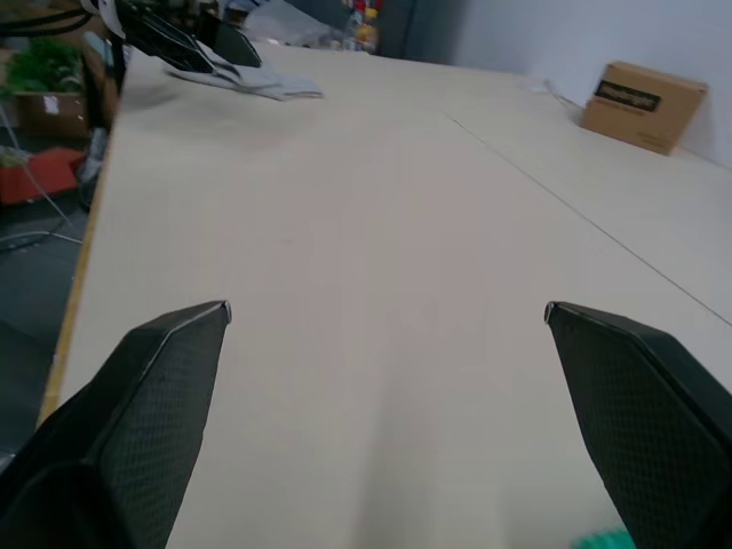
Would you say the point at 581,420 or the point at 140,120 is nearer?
the point at 581,420

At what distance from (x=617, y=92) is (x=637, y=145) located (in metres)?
0.09

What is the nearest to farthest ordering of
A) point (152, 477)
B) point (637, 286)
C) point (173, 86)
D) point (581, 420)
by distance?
1. point (152, 477)
2. point (581, 420)
3. point (637, 286)
4. point (173, 86)

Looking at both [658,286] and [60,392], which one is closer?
[60,392]

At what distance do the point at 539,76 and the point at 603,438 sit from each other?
994mm

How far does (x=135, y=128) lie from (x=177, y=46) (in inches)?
3.23

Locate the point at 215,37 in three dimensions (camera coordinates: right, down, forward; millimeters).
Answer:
(-147, -228, 434)

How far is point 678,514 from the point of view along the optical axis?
0.198 ft

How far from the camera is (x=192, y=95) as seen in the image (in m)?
0.49

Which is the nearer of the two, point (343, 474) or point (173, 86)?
point (343, 474)

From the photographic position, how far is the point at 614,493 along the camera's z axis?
76 mm

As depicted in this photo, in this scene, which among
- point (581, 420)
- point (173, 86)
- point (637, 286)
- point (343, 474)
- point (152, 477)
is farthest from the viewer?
point (173, 86)

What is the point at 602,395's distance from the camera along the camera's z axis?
0.08 metres

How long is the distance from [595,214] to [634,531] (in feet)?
1.30

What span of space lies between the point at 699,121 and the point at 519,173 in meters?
0.44

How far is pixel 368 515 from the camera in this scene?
15.7 centimetres

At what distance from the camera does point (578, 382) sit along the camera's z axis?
0.294 feet

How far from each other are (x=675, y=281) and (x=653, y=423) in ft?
1.08

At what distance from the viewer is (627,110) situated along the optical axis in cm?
67.1

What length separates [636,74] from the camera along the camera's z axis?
0.65 metres

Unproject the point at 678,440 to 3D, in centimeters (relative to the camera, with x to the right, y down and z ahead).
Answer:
(4.3, 2.3, 6.1)

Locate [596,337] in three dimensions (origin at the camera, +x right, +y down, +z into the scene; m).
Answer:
(0.042, 0.012, 0.082)

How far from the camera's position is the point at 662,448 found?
0.209ft
